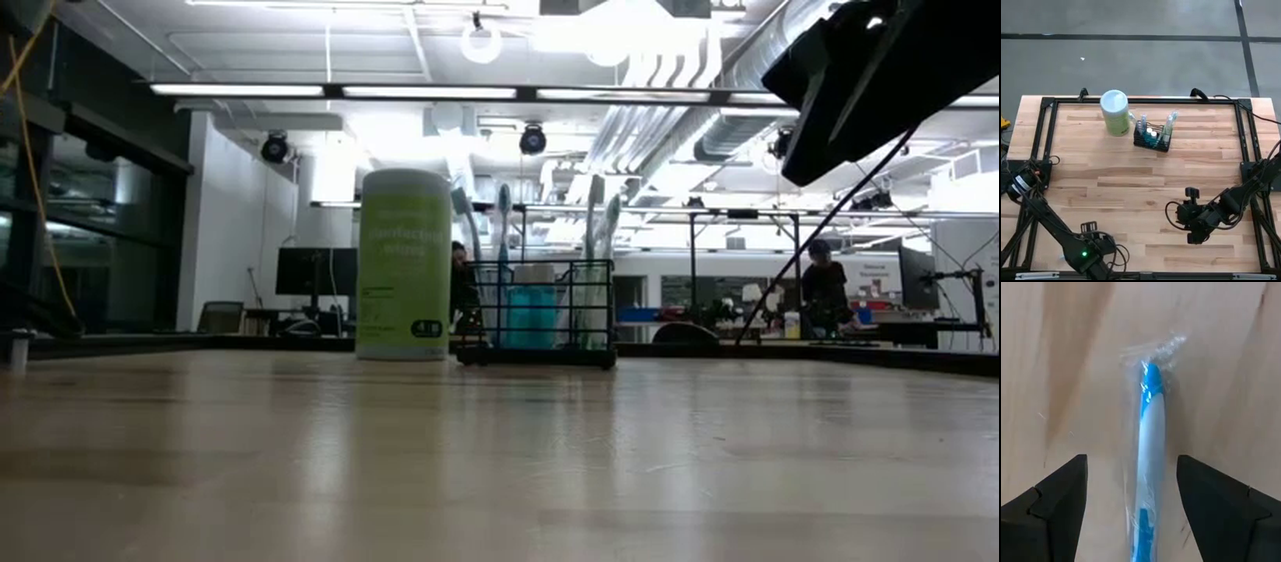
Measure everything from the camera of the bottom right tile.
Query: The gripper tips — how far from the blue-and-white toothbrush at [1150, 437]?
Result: 1.6 cm
